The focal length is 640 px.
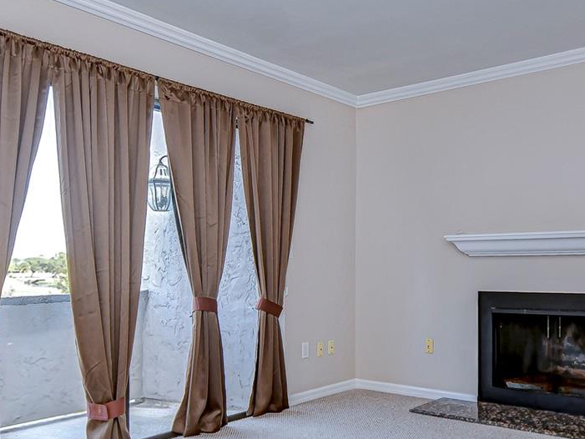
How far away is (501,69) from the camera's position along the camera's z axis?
455cm

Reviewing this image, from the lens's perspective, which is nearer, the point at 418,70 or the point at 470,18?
the point at 470,18

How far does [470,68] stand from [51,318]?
3.24m

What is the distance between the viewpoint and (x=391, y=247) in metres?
5.16

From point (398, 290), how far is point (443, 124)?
53.6 inches

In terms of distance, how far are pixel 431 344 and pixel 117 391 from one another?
244 centimetres

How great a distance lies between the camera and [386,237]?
5.20 meters

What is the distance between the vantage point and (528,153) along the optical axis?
14.6 feet

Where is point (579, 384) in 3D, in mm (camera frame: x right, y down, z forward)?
(1926, 1102, 4081)

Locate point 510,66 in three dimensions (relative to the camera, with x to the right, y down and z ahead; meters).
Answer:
(1.57, -1.09, 4.49)

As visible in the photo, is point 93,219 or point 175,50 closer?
point 93,219

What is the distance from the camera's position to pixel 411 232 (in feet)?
16.6

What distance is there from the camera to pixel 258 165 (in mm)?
4478

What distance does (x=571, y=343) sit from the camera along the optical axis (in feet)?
13.6

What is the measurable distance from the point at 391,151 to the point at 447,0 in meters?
1.85

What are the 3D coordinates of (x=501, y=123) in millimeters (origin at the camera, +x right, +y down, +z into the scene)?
(1546, -705, 4590)

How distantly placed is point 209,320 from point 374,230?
5.83 feet

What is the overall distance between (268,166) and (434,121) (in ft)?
4.64

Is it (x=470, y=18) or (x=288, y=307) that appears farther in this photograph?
(x=288, y=307)

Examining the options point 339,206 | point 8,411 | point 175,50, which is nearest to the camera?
point 8,411

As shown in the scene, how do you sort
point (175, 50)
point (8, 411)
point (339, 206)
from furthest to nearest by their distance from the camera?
point (339, 206) → point (175, 50) → point (8, 411)

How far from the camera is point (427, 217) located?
497cm

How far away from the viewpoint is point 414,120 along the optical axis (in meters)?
5.10
